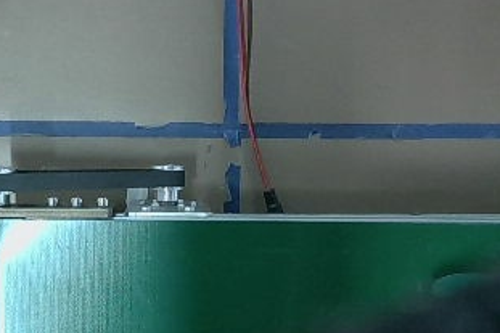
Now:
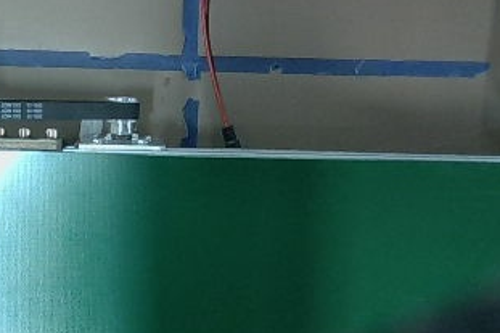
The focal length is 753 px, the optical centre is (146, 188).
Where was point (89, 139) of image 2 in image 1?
[137, 206]
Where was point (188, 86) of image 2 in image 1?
[230, 152]
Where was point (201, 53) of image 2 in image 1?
[242, 121]
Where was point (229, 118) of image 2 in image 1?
[270, 182]
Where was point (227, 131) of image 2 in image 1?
[269, 195]
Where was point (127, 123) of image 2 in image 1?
[173, 190]
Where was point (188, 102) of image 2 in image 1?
[230, 167]
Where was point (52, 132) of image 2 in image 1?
[103, 201]
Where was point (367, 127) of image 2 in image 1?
[405, 189]
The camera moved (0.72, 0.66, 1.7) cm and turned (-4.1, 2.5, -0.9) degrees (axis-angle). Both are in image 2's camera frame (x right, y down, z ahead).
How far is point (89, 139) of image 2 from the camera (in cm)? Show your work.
Match in image 1: (137, 206)
Lens distortion: small
With the camera's turn undone = (137, 206) rotated by (4.1, -2.5, 0.9) degrees = (104, 152)
Disparity in x = 104 − 89 = 15 px
Pixels from centre = 104 − 146 = -42 px
Depth = (focal length × move right − pixels from centre × move ahead) ÷ disparity = (753 × 0.72 − (-42) × 1.7) ÷ 15 = (542.16 − (-71.4)) ÷ 15 = 613.56 ÷ 15 = 40.9 cm
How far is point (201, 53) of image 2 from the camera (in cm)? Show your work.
Match in image 1: (242, 121)
Lens distortion: small
With the camera's turn undone = (242, 121) rotated by (4.1, -2.5, 0.9) degrees = (211, 68)
Disparity in y = 68 − 53 = 15 px
Pixels from centre = 68 − 188 = -120 px
Depth = (focal length × move down − pixels from centre × move ahead) ÷ disparity = (753 × 0.66 − (-120) × 1.7) ÷ 15 = (496.98 − (-204)) ÷ 15 = 700.98 ÷ 15 = 46.7 cm
